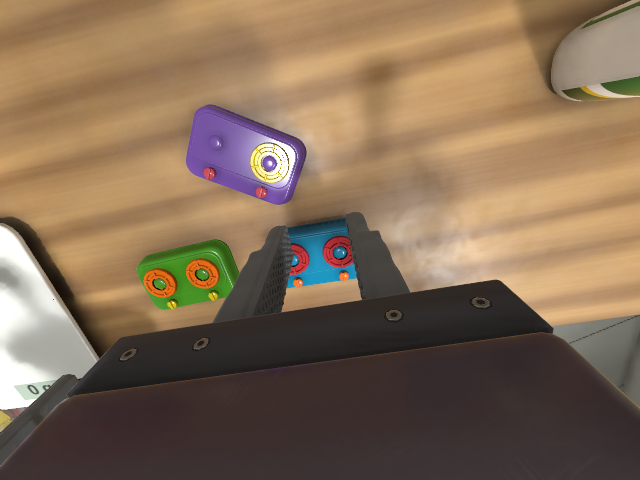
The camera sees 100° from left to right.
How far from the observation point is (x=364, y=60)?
0.205 meters

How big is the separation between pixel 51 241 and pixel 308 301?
0.855 feet

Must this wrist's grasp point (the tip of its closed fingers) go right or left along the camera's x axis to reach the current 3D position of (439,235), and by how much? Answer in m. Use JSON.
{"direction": "right", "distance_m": 0.114}

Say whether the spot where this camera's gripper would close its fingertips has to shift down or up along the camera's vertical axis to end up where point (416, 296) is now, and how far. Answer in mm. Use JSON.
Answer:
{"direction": "down", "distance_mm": 18}

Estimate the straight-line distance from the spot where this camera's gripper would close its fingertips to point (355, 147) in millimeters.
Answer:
92

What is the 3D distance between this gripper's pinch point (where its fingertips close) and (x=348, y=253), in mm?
64

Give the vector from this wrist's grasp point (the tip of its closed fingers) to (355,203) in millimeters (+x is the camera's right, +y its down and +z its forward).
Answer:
(33, -30, 60)

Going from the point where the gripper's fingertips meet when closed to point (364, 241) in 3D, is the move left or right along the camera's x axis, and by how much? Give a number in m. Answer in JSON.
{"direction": "right", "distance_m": 0.023}

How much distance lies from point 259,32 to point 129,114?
12.5 centimetres

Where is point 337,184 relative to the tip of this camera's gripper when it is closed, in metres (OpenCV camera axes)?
(0.016, -0.046, 0.054)

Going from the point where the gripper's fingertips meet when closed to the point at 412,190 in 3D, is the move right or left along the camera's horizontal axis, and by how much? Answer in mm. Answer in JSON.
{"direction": "right", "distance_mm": 83}

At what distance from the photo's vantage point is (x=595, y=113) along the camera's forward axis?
215 millimetres

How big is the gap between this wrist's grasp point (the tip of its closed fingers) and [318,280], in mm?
84

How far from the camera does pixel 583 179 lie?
23.4 centimetres

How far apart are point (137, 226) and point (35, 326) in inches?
6.39

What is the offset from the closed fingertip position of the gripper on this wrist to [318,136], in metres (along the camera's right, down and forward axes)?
(0.000, -0.083, 0.040)

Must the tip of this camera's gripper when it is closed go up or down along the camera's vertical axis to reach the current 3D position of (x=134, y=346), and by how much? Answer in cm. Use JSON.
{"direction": "down", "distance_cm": 3.3}

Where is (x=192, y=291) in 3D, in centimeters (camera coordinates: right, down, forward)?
(-12.5, 5.0, 26.4)

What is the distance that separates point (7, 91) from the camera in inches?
8.58

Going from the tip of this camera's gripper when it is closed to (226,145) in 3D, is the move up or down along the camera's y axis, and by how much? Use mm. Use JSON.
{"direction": "up", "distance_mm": 71}
